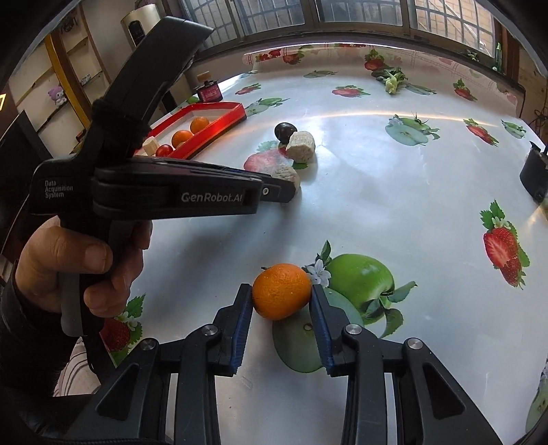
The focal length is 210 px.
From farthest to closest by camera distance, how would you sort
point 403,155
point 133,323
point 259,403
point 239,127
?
point 239,127 > point 403,155 > point 133,323 > point 259,403

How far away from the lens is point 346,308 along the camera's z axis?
0.411 ft

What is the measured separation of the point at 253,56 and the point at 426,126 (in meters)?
0.565

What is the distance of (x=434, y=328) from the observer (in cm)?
10.1

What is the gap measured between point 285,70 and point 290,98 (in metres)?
0.324

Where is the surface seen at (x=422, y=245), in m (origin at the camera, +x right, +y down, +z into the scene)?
(0.110, 0.008, 0.135)

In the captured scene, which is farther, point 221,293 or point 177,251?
point 177,251

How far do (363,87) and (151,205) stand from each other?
0.456 meters

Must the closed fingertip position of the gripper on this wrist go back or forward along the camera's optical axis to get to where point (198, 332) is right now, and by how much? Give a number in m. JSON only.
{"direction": "back", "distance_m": 0.056}

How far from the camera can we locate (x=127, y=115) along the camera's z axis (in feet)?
0.203

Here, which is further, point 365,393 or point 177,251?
point 177,251

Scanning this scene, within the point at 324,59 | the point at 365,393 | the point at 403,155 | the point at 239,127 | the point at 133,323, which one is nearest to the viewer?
the point at 365,393

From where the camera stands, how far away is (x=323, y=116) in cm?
27.2

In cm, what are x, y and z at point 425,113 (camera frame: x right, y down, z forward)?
(24.5, -20.5, 24.5)

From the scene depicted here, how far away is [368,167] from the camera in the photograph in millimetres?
192

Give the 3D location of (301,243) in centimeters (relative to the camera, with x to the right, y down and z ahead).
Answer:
(1.7, 0.6, 16.0)

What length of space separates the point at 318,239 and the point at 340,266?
2.8 centimetres

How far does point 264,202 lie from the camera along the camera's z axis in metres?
0.192

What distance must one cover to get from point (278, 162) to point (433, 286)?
0.630 feet

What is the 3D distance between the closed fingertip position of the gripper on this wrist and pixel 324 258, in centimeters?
4.2

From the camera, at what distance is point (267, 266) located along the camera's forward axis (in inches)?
6.10

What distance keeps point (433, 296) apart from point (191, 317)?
177mm

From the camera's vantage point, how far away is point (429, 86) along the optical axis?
325 millimetres

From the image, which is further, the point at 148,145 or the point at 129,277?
the point at 148,145

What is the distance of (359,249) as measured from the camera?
0.147 metres

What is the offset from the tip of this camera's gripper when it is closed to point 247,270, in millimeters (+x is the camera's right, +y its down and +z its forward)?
(-25, -10, 27)

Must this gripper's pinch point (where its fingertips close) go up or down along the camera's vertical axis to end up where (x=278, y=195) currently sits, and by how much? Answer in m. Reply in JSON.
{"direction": "up", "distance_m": 0.068}
